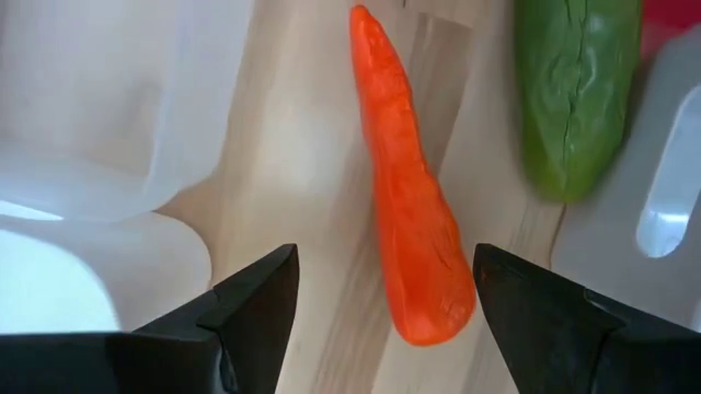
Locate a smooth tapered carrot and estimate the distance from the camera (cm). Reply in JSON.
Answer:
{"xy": [408, 223], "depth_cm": 14.1}

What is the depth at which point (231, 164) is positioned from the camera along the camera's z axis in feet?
0.554

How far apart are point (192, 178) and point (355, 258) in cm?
8.7

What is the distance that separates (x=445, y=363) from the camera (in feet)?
0.582

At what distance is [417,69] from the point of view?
0.166m

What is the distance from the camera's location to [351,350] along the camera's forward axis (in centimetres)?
17.7

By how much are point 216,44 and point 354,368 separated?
170 millimetres

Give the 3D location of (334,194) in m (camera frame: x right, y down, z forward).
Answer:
(-0.009, -0.003, 0.170)

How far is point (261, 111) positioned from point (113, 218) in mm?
79

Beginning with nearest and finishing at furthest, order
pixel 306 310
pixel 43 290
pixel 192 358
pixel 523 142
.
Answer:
pixel 192 358, pixel 43 290, pixel 523 142, pixel 306 310

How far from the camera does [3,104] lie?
165mm

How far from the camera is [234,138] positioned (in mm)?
168

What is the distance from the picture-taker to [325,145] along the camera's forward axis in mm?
168

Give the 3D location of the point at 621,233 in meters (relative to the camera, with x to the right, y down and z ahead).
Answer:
(0.095, 0.012, 0.125)

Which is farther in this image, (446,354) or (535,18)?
(446,354)

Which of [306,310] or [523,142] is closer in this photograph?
[523,142]

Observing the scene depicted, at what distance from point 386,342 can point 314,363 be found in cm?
3.7

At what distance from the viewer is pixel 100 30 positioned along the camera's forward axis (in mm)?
163
